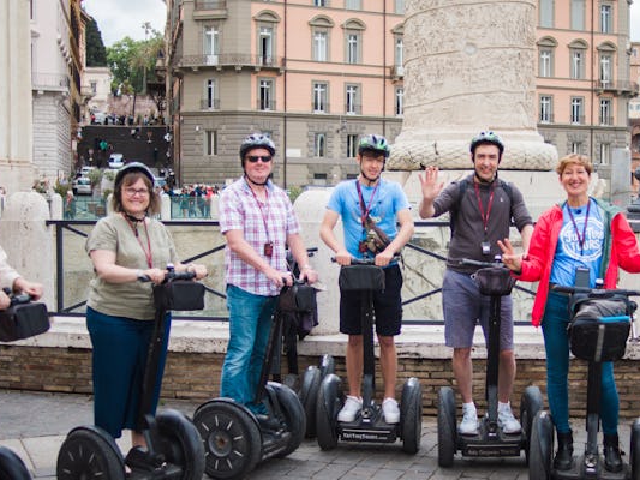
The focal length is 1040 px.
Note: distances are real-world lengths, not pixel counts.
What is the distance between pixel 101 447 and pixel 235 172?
55.8 m

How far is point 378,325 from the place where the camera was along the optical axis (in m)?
6.62

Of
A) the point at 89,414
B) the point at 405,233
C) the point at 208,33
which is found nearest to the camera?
the point at 405,233

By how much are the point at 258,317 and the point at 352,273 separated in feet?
2.15

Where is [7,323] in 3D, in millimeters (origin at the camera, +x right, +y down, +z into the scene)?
(-1353, 363, 4661)

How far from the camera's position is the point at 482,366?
296 inches

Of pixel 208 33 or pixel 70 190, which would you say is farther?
pixel 208 33

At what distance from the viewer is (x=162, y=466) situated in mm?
5490

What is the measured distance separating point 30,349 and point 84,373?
48cm

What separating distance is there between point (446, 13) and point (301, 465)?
6019 millimetres

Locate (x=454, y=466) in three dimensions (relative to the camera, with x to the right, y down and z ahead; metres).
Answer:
(0.82, 1.39, 6.34)

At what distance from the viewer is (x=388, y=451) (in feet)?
22.2

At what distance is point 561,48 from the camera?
66.6 metres

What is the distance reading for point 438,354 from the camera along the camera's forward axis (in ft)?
24.8

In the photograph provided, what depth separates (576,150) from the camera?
228 feet

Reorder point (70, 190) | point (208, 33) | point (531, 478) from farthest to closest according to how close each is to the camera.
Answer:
point (208, 33)
point (70, 190)
point (531, 478)

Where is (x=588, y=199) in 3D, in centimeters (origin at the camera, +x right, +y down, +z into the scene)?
(151, -23, 576)

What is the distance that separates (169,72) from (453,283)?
247ft

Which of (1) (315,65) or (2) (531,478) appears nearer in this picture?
(2) (531,478)

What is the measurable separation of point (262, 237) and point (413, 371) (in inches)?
74.9

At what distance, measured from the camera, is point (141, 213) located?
18.4 feet

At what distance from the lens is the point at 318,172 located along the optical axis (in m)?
62.4

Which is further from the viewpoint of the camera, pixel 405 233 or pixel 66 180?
pixel 66 180
